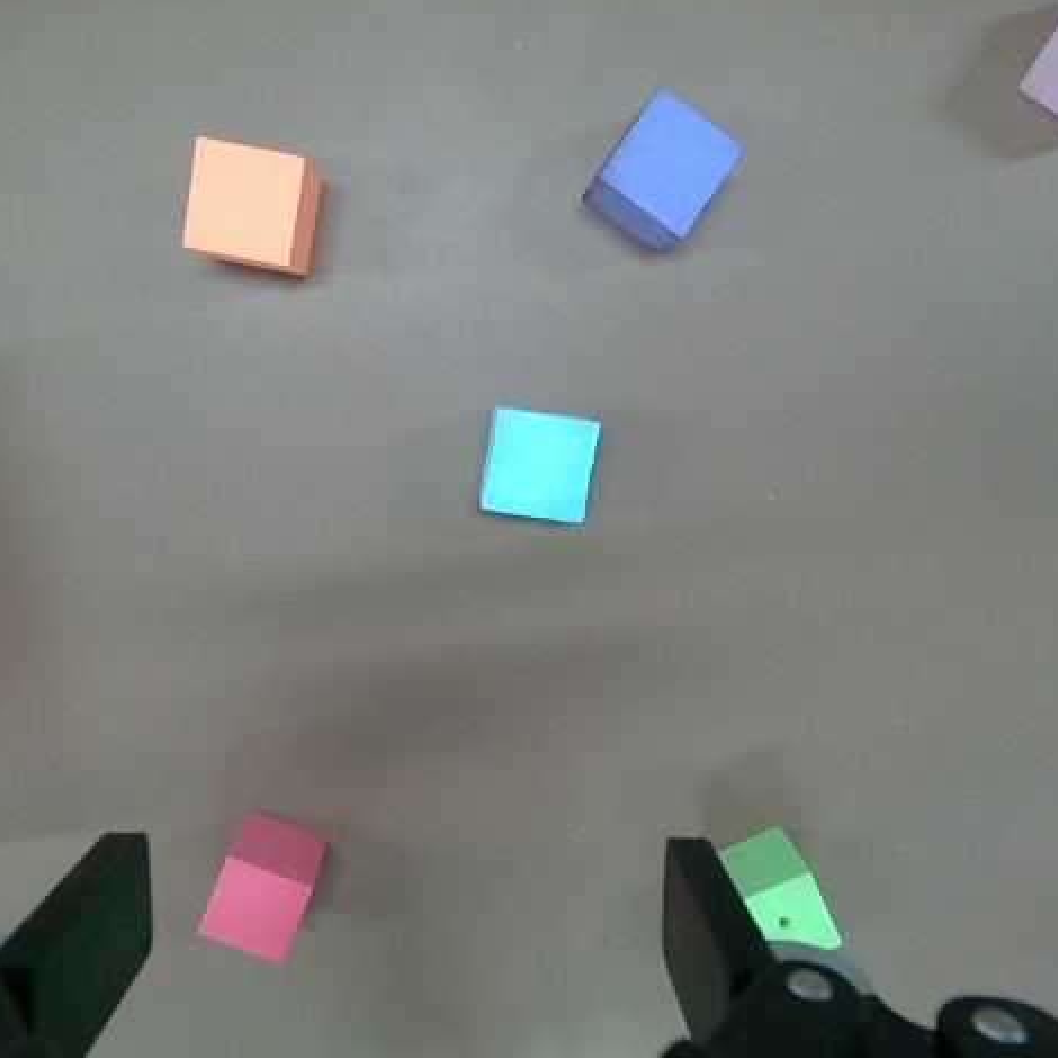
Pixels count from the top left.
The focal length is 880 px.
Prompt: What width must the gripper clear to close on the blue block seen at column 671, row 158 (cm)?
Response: The blue block seen at column 671, row 158: about 5.7 cm.

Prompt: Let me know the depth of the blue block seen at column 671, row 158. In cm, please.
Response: Roughly 47.6 cm.

